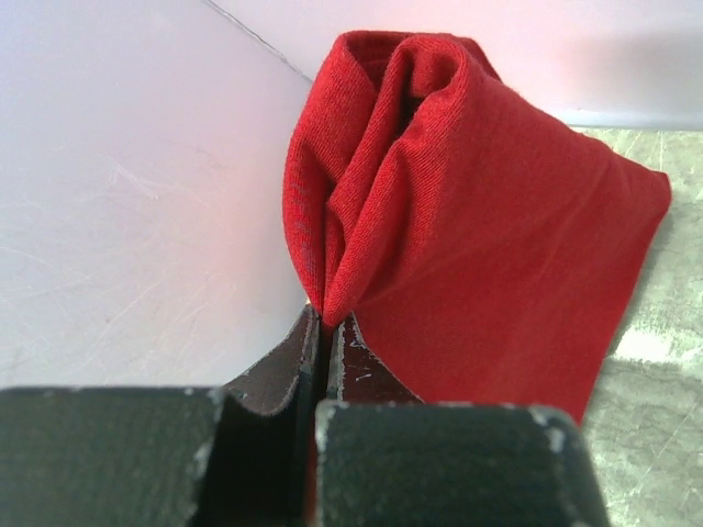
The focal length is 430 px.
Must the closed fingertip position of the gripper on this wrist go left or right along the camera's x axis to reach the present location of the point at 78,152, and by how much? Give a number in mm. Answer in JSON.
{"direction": "left", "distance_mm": 192}

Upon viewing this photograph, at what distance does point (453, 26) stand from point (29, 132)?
0.293 m

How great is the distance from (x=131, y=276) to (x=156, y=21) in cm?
20.3

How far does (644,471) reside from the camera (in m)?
0.276

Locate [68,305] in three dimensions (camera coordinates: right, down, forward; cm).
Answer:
(-21.7, 3.1, 32.9)

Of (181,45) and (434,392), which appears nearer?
(434,392)

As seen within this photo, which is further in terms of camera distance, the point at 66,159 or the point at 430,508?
the point at 66,159

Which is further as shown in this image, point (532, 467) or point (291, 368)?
point (291, 368)

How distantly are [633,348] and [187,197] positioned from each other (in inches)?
14.53

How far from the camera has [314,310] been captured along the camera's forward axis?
0.440 ft

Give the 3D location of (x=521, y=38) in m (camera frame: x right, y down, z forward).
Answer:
(0.109, -0.145, 0.272)

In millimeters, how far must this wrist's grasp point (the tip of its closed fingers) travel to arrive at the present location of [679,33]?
241

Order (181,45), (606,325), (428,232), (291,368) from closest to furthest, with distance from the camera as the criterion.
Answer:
(291,368) → (428,232) → (606,325) → (181,45)

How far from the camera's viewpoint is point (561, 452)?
1.22 inches

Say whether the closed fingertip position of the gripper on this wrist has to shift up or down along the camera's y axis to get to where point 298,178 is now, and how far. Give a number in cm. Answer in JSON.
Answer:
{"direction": "up", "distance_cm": 4.1}

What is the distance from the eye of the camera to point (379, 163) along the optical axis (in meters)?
0.111

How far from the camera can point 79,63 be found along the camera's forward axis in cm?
29.9

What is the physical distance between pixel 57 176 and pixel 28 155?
0.021 metres

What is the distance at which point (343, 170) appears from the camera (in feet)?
0.369

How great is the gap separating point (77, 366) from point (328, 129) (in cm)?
33.8

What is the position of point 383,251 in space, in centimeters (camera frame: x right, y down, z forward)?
(0.9, -0.4, 11.9)

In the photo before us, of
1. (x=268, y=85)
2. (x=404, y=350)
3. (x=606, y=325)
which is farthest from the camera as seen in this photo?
(x=268, y=85)

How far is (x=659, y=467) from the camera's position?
272 mm

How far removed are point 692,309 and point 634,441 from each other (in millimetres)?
95

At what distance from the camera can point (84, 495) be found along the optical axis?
2.9 cm

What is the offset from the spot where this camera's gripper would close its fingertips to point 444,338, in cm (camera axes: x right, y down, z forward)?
(4.0, 0.8, 0.6)

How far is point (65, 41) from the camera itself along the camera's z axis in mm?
290
